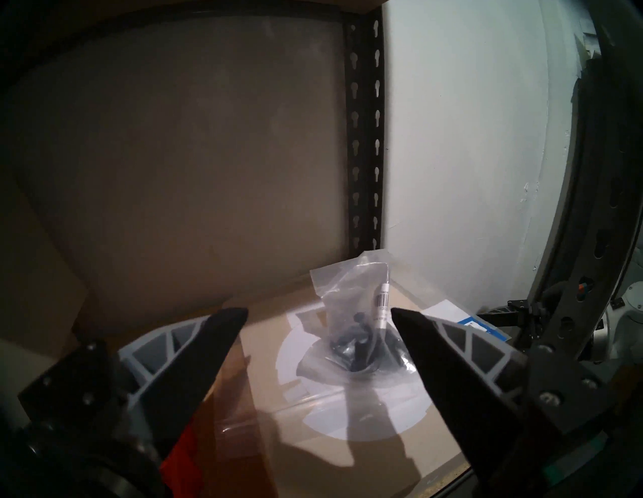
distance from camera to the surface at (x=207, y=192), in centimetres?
29.9
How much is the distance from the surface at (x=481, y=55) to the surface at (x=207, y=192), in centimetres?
55.1
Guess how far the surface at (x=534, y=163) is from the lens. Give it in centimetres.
58.4
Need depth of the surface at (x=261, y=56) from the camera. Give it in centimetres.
25.9
